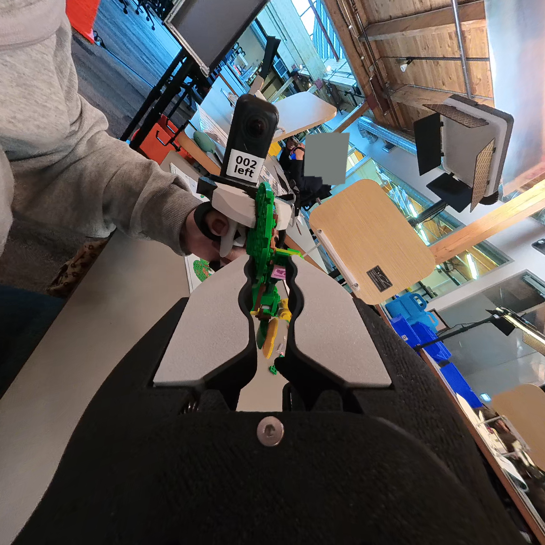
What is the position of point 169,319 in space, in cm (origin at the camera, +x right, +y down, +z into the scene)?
(-3.8, 1.7, 8.4)

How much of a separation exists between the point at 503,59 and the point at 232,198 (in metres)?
2.71

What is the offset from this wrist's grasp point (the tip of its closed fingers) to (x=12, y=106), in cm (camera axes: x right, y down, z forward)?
(-18.7, -11.2, 2.0)

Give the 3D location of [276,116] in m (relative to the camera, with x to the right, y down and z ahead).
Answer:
(0.004, -0.158, 0.232)

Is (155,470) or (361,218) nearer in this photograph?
(155,470)

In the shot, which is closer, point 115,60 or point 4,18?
point 4,18

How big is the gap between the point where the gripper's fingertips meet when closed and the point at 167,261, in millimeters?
272

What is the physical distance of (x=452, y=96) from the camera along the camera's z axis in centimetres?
64.8

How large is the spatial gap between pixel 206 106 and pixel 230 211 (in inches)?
43.56

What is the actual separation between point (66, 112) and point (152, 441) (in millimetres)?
290

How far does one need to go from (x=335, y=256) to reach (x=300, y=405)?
1.382ft

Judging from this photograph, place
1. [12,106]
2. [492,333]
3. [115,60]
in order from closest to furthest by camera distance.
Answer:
[12,106] < [115,60] < [492,333]

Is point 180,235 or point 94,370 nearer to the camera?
point 94,370

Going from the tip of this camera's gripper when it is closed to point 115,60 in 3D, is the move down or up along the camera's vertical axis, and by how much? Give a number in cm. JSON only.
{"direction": "up", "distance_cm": 229.7}

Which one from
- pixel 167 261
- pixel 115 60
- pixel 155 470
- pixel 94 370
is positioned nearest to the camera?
pixel 155 470

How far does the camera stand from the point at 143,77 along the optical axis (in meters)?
2.87

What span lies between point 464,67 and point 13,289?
4566mm

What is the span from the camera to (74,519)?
3.9cm

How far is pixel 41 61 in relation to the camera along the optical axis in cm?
17.6

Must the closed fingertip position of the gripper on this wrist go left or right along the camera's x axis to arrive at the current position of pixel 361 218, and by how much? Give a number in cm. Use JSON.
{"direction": "right", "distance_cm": 26.5}

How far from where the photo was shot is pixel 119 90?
2199 millimetres

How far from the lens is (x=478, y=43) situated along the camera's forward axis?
114.74 inches

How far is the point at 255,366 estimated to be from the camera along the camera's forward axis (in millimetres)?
78

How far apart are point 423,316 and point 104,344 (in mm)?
2383

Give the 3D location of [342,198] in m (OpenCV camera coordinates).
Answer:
(0.214, -0.226, 0.697)

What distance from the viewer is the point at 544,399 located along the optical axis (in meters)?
1.14

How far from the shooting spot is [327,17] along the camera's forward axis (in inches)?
181.44
